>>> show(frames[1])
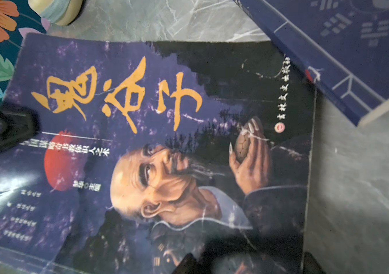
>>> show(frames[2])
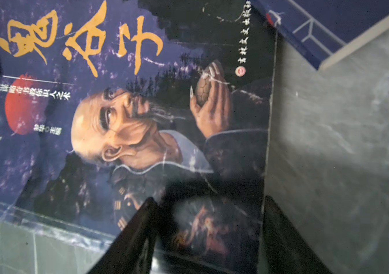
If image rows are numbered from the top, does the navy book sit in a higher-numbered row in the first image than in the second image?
yes

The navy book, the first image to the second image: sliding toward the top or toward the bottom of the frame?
toward the top

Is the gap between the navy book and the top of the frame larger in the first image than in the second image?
yes

